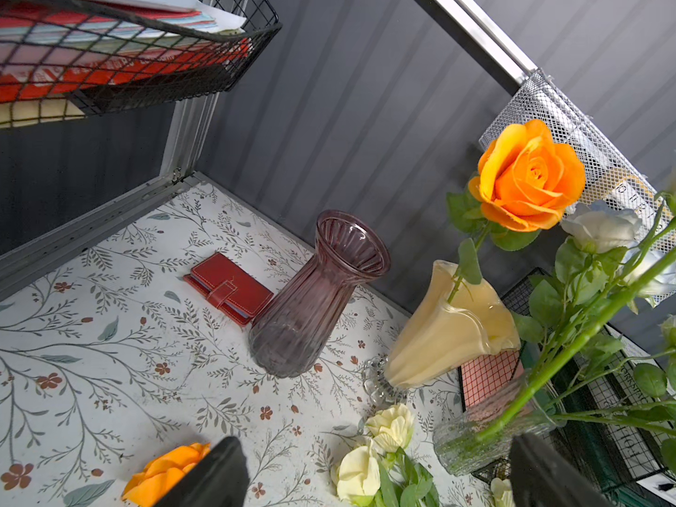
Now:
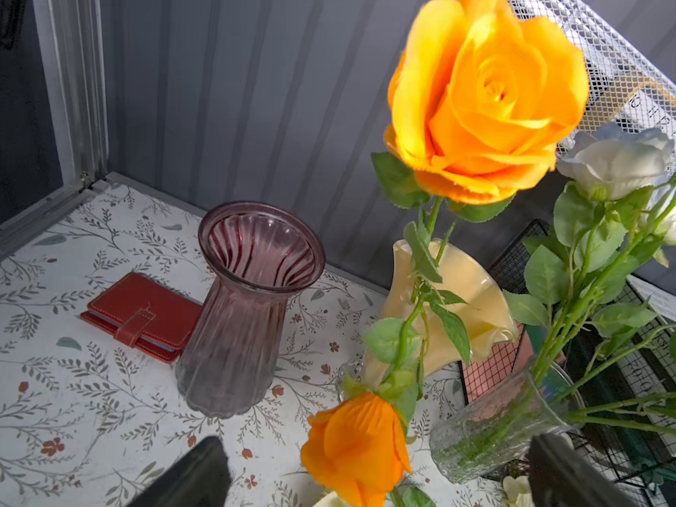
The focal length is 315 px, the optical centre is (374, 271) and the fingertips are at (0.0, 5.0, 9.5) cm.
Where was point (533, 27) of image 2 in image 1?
[561, 148]
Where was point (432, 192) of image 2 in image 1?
[489, 219]
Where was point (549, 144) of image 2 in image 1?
[561, 206]
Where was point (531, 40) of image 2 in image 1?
[558, 154]
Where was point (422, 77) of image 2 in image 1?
[500, 159]
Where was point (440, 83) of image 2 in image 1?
[507, 163]
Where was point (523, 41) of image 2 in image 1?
[554, 153]
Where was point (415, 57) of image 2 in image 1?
[498, 149]
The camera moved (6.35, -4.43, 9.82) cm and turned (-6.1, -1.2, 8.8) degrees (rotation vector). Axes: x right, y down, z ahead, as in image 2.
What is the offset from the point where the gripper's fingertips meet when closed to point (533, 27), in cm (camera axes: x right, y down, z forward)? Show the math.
Same point in image 1: (561, 148)
Lens distortion: small
Without the rotation = (561, 148) rotated by (6.1, 1.2, -8.8) degrees = (555, 75)
Parallax in y = 75 − 27 = 48 px
Pixels from centre = 75 − 271 = -196 px
Depth = (focal length × move down − pixels from centre × move ahead) ÷ parallax = (315 × (-4.43) − (-196) × 9.82) ÷ 48 = (-1395.45 − (-1924.72)) ÷ 48 = 529.27 ÷ 48 = 11.0 cm
Right of the camera ≈ 5.5 cm
Down from the camera ≈ -8.0 cm
Offset = (right, down, depth) − fingertips = (5.5, -8.0, 11.0) − (0.0, 5.0, 9.5) = (5.5, -13.0, 1.5) cm
Is that point where the fingertips would close? no
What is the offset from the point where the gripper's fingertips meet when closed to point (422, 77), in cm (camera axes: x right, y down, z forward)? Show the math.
Same point in image 1: (500, 159)
Lens distortion: small
Without the rotation = (500, 159) rotated by (6.1, 1.2, -8.8) degrees = (492, 99)
Parallax in x = 492 − 422 = 70 px
Pixels from centre = 492 − 374 = 118 px
Depth = (focal length × move right − pixels from centre × move ahead) ÷ parallax = (315 × 6.35 − 118 × 9.82) ÷ 70 = (2000.25 − 1158.76) ÷ 70 = 841.49 ÷ 70 = 12.0 cm
Right of the camera ≈ 1.8 cm
Down from the camera ≈ -6.9 cm
Offset = (right, down, depth) − fingertips = (1.8, -6.9, 12.0) − (0.0, 5.0, 9.5) = (1.8, -11.9, 2.5) cm
Is that point where the fingertips would close? no
